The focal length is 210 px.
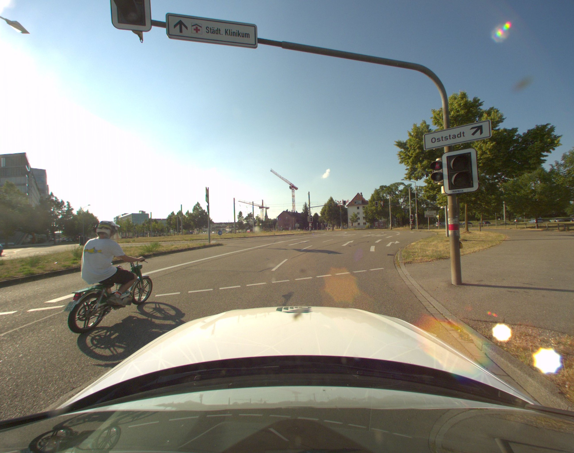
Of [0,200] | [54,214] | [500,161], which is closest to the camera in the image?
[500,161]

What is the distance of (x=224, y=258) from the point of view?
10993 millimetres

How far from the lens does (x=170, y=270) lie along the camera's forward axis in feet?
25.6

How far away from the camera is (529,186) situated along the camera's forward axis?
25.9 m

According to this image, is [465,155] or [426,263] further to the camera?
[426,263]

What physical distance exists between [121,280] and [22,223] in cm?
6500

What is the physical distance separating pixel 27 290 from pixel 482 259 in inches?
551

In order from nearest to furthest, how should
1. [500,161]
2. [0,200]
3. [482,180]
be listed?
[500,161] → [482,180] → [0,200]

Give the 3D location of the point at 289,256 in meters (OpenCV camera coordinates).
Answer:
(-0.05, 1.61, 11.03)

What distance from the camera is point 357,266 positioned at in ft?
25.9

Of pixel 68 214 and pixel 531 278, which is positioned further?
pixel 68 214

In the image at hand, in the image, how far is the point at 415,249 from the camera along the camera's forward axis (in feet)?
35.9

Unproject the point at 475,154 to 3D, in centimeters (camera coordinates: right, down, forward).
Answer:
(421, -160, 490)

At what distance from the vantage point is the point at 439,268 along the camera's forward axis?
6998 mm

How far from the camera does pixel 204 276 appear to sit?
22.5ft

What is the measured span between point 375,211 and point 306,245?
46285 millimetres

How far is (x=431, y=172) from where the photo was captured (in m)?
5.35

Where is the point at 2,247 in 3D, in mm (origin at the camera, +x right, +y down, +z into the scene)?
(-24425, 1838, 18158)

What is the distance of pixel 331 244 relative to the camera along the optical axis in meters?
16.6

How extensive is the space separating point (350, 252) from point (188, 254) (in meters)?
9.43

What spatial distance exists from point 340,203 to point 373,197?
20.1m

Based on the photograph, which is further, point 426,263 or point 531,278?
point 426,263

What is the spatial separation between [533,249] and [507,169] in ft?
16.4
